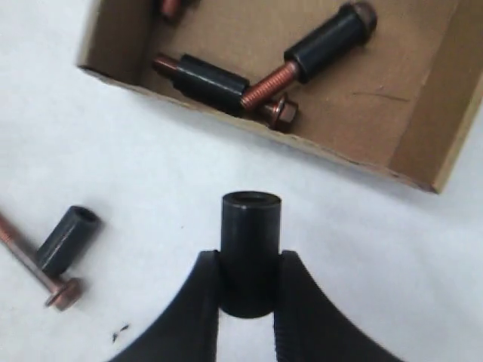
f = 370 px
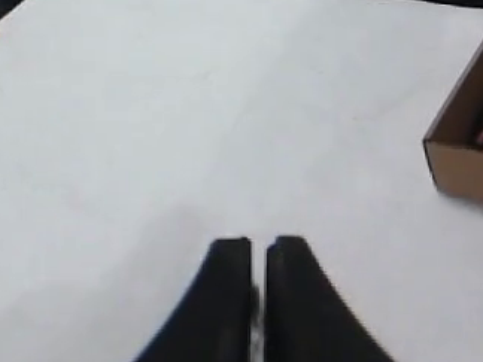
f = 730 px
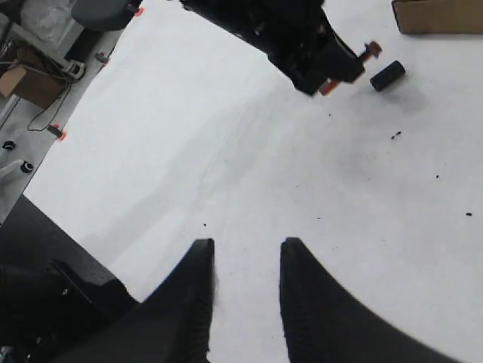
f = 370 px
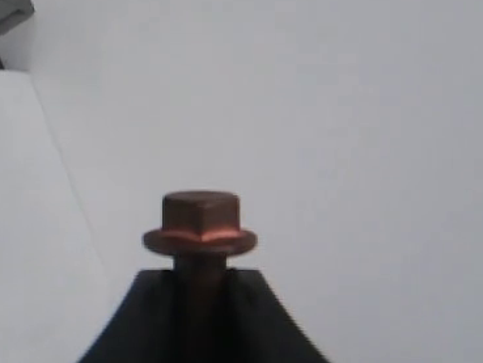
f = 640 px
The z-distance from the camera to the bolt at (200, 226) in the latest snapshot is 108 mm.
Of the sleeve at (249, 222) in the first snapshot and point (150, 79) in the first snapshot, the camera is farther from point (150, 79) in the first snapshot.
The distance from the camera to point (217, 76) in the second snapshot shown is 600 mm.
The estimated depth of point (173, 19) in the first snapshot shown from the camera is 199 mm.
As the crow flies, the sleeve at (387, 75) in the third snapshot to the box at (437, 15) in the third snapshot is 76 mm.
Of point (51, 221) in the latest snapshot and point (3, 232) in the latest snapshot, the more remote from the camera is point (51, 221) in the latest snapshot.
